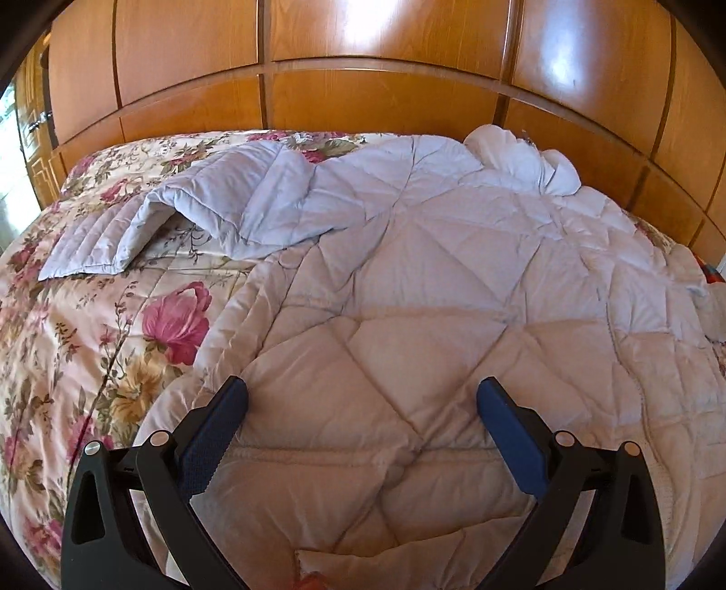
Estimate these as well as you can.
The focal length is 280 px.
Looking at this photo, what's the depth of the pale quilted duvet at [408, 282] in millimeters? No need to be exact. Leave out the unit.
159
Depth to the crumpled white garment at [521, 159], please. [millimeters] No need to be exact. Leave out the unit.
257
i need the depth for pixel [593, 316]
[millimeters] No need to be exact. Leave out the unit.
145
